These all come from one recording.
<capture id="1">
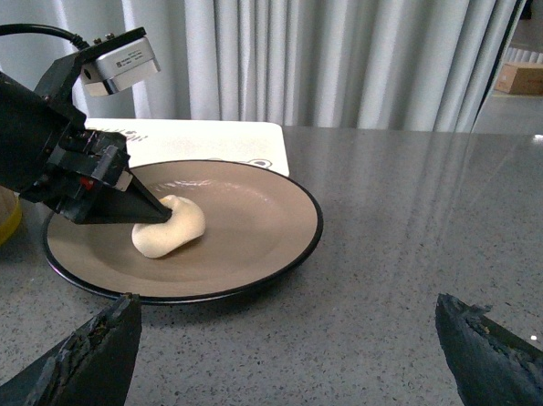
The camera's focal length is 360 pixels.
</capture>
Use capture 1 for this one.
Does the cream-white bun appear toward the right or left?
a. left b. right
a

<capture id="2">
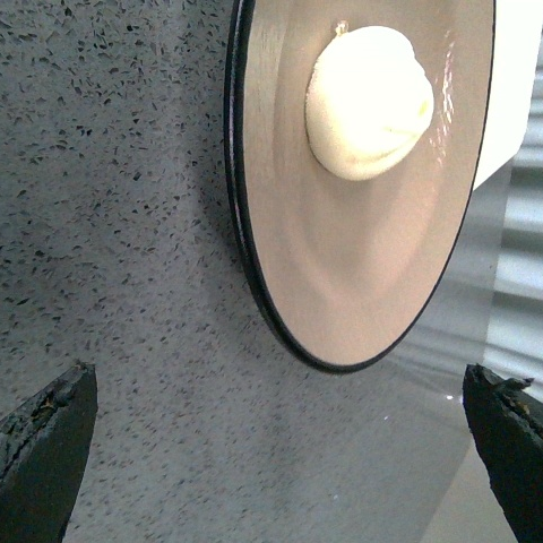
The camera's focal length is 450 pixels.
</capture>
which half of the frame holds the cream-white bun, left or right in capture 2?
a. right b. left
a

